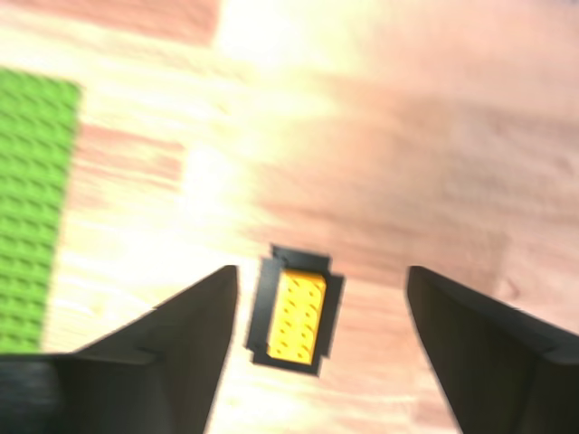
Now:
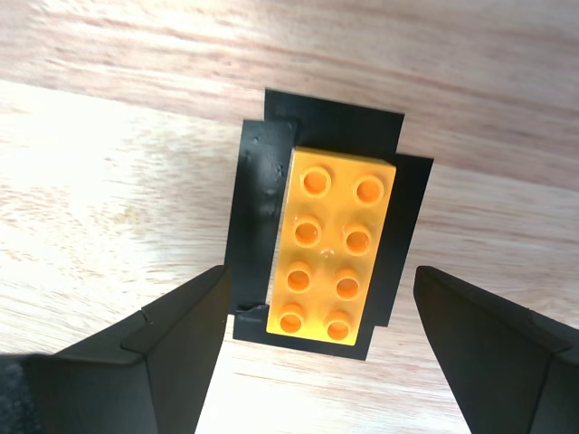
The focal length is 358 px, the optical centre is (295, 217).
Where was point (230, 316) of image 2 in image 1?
[250, 351]
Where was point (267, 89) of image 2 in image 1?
[272, 246]
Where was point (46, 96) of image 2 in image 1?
[175, 247]
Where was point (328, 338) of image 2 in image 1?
[297, 359]
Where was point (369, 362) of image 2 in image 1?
[321, 378]
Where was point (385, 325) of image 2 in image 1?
[325, 354]
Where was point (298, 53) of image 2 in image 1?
[285, 232]
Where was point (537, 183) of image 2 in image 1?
[393, 287]
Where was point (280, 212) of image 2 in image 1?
[276, 300]
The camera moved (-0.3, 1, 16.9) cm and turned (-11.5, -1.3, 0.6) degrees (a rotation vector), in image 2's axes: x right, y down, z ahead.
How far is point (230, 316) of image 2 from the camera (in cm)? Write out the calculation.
Match in image 1: (250, 351)
Lens distortion: small
With the camera's turn undone = (250, 351) rotated by (11.5, 1.3, -0.6) degrees = (261, 274)
Shift in y = 274 - 316 = -42 px
Pixels from centre = 274 - 217 = 57 px
Depth = (focal length · move down - pixels from centre · move ahead) / shift = (358 · 1 - 57 · 16.9) / (-42) = (358 - 963.3) / (-42) = -605.3 / (-42) = 14.4 cm
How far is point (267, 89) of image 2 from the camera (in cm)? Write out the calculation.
Match in image 1: (272, 246)
Lens distortion: small
With the camera's turn undone = (272, 246) rotated by (11.5, 1.3, -0.6) degrees = (280, 174)
Shift in y = 174 - 89 = 85 px
Pixels from centre = 174 - 217 = -43 px
Depth = (focal length · move down - pixels from centre · move ahead) / shift = (358 · 1 - (-43) · 16.9) / 85 = (358 - (-726.7)) / 85 = 1084.7 / 85 = 12.8 cm
